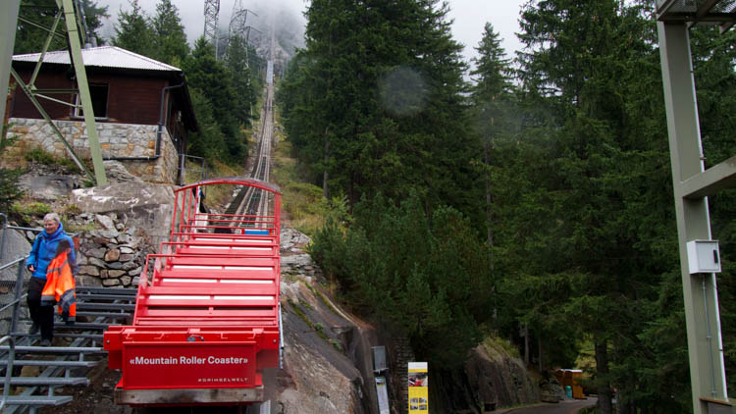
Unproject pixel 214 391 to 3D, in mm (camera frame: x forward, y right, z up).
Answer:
(5934, -1753, -2112)

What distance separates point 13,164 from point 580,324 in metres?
18.9

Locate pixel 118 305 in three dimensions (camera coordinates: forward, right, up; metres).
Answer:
(9.07, -4.36, -1.72)

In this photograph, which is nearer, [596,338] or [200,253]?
[200,253]

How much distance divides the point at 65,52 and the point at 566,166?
1905cm

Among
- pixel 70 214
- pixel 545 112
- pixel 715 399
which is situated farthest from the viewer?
pixel 545 112

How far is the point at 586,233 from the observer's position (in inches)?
613

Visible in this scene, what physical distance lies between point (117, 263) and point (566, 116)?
14.0 meters

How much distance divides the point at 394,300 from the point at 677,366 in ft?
22.2

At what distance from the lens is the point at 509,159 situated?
850 inches

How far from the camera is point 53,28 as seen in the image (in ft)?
45.8

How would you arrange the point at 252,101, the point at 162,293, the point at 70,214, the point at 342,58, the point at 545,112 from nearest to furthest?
the point at 162,293, the point at 70,214, the point at 545,112, the point at 342,58, the point at 252,101

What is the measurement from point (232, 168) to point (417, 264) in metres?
28.8

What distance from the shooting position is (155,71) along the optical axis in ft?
63.8

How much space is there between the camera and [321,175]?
3203cm

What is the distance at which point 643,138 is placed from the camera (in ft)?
49.3

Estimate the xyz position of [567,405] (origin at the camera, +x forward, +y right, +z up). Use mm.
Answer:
(27672, 10632, -10580)

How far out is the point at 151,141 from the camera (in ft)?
62.7

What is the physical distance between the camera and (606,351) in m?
16.5

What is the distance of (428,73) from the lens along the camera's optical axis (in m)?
28.0

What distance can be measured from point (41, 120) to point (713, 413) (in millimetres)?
21045

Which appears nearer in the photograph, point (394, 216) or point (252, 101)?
point (394, 216)

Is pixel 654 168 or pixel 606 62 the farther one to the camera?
pixel 606 62
